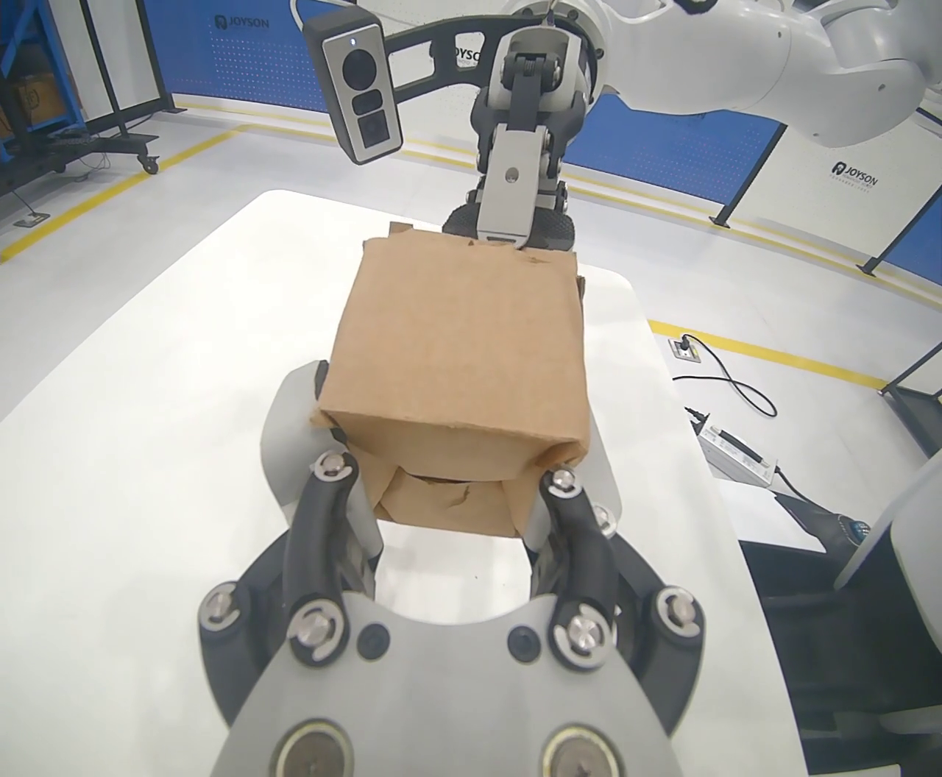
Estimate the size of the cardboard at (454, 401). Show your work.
Actual span: about 10.5 cm
Endpoints: (433, 527), (482, 242)
Span in the image = sqrt((482 - 433)^2 + (527 - 242)^2) = 289 px
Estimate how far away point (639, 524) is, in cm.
28.5
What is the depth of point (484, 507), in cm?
12.7
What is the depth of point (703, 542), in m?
0.28
